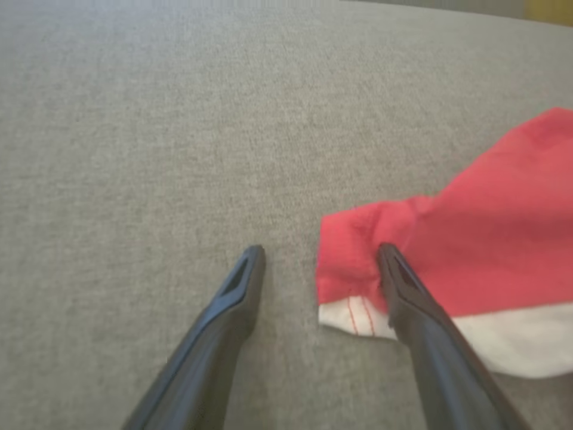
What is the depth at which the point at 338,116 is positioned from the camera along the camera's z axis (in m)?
0.139

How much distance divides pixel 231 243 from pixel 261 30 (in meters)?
0.138

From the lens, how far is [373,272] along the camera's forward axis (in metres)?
0.094

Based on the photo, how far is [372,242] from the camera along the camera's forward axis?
100 millimetres

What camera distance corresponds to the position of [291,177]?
0.120 metres

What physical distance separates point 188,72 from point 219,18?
56 millimetres

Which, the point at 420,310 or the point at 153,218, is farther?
the point at 153,218

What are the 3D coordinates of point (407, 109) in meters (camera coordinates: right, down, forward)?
(0.062, -0.054, 0.145)

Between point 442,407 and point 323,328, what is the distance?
4.2 centimetres

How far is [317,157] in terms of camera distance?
0.126 meters

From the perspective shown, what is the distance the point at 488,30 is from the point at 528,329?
0.234 meters

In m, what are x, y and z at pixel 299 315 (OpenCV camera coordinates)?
(0.004, 0.033, 0.094)

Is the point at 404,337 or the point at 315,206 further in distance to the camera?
the point at 315,206

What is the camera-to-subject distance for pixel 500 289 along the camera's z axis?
0.082 metres

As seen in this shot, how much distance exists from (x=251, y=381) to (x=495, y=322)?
75 millimetres

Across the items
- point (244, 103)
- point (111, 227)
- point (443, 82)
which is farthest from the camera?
point (443, 82)

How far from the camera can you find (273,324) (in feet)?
0.302

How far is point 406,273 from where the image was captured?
0.085 metres

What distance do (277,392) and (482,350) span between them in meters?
0.062

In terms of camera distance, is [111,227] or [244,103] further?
[244,103]

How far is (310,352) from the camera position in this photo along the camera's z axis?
0.290 feet

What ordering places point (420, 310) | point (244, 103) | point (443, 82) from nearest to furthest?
point (420, 310) → point (244, 103) → point (443, 82)

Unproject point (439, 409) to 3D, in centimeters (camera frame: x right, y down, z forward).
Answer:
(3.2, 4.2, 5.6)
